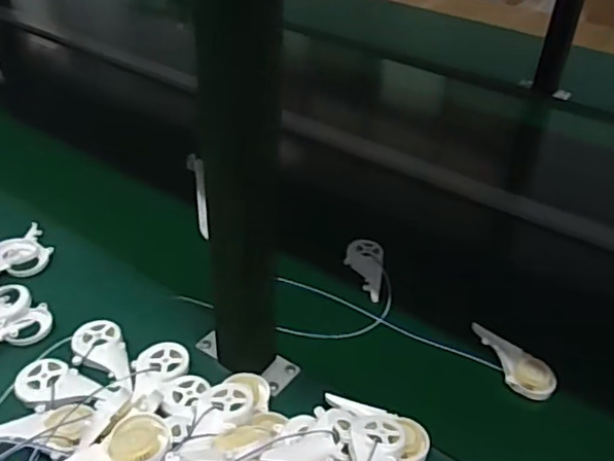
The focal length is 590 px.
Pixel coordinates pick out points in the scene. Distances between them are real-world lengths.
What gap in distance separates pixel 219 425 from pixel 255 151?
216 mm

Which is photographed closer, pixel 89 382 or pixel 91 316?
pixel 89 382

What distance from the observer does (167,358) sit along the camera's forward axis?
544 mm

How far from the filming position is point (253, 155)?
0.427m

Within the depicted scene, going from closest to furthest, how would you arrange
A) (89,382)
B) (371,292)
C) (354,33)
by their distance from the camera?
(89,382) → (371,292) → (354,33)

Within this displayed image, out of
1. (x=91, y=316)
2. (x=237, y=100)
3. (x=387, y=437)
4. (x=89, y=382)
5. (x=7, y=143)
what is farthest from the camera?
(x=7, y=143)

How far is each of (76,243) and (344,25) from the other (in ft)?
5.275

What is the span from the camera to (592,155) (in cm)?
180.1

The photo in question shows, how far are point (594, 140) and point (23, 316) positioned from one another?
5.542ft

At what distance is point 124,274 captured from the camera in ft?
2.156

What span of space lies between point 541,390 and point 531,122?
82.3 cm

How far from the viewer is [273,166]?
0.436 metres

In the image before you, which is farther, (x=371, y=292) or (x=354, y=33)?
(x=354, y=33)

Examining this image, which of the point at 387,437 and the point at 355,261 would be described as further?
the point at 355,261

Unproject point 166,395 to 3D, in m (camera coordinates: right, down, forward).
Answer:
(-0.121, 0.142, 0.510)

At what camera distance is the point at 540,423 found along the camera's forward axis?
1.167 m

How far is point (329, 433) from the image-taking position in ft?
1.519

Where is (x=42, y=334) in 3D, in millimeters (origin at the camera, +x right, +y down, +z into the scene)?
(-255, 101, 579)

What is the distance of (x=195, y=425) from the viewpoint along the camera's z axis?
0.463 m

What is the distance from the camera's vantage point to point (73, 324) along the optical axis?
590 millimetres

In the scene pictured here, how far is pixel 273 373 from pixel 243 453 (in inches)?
5.15

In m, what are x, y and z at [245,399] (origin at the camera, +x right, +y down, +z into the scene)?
(-0.051, 0.140, 0.489)

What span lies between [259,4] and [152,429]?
30.2 centimetres
